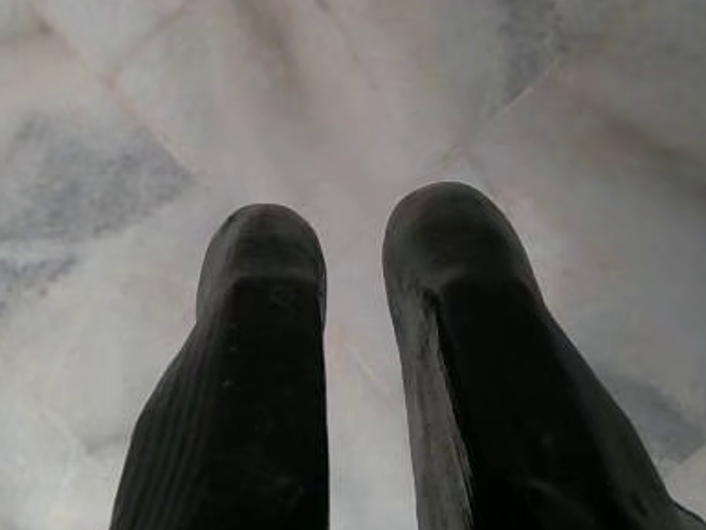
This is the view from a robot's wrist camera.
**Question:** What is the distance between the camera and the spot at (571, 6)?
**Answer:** around 0.677 m

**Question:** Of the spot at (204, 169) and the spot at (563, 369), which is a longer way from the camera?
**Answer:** the spot at (204, 169)

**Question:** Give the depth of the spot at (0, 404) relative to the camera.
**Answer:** around 0.724 m

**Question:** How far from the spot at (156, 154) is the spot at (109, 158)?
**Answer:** around 0.048 m

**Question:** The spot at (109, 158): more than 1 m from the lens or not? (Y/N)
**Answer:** N

